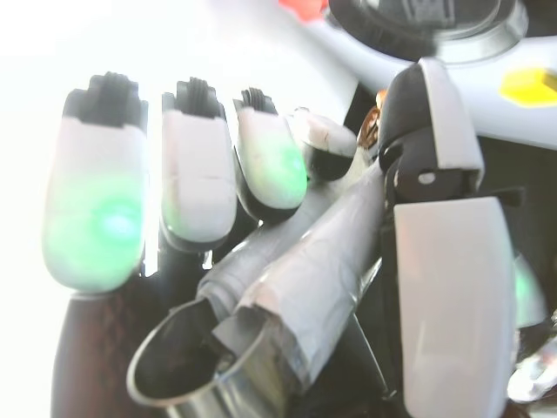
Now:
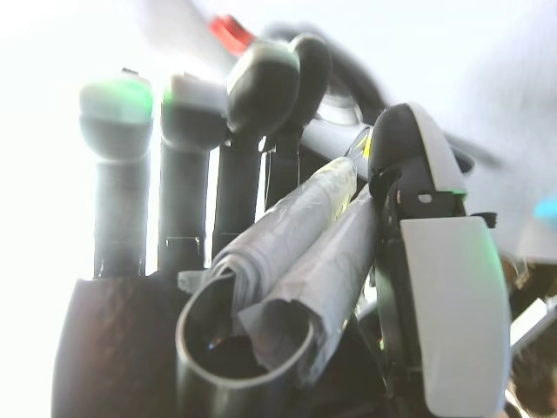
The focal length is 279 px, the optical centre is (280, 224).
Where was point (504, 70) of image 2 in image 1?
out of view
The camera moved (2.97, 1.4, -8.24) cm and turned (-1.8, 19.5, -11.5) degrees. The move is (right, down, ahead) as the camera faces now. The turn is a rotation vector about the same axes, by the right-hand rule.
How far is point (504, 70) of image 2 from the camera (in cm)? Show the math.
In image 1: out of view, so can't triangulate
Estimated depth: about 17.1 cm
